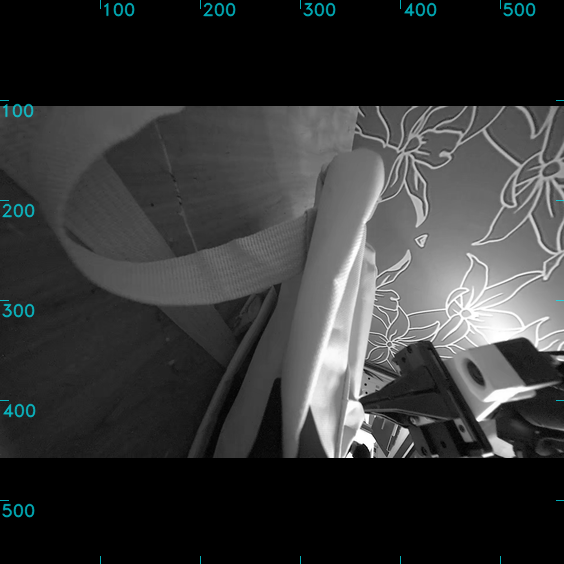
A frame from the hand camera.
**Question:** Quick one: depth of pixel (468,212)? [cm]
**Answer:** 55.1

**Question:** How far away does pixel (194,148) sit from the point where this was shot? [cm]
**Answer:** 11.1

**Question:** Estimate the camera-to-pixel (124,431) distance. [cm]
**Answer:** 11.3

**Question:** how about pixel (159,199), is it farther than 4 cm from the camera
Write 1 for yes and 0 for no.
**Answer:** 1

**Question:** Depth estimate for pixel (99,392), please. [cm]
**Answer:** 9.6

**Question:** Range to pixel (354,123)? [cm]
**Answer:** 46.7

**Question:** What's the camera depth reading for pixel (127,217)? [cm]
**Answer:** 8.9

